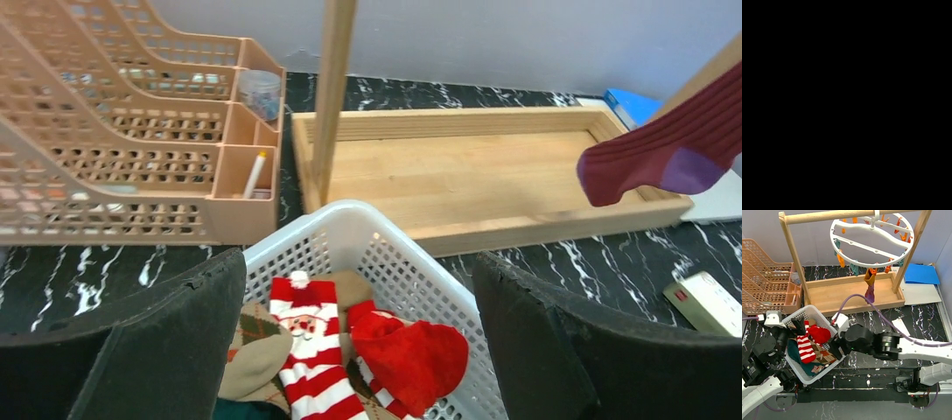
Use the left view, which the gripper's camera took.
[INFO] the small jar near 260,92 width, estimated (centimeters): 5.3
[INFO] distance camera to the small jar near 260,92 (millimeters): 517
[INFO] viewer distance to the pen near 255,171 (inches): 17.7
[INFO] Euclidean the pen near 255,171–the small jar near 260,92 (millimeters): 136
